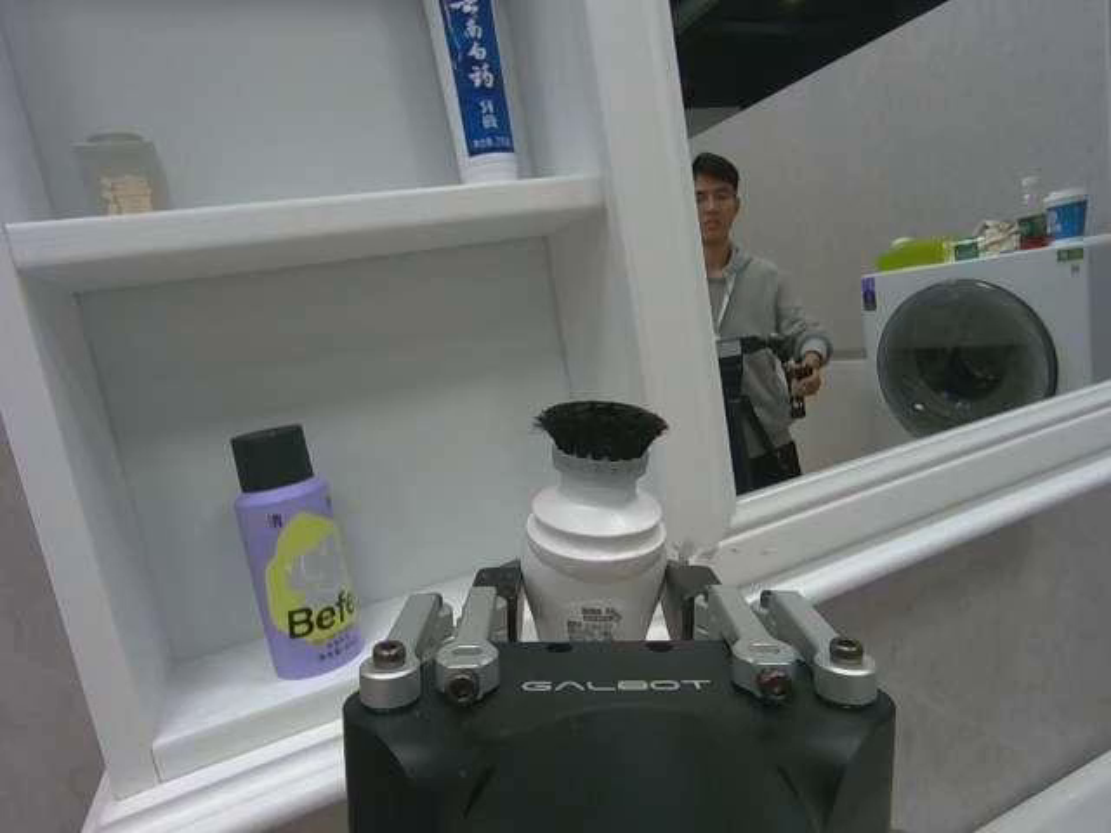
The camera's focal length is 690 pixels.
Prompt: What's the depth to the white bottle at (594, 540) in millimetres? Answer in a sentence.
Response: The white bottle at (594, 540) is at a depth of 181 mm.

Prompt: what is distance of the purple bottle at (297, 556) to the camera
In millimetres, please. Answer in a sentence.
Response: Relative to the camera, the purple bottle at (297, 556) sits at a depth of 328 mm.

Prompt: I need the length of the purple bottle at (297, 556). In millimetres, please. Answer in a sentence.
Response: At full length, the purple bottle at (297, 556) measures close to 121 mm.

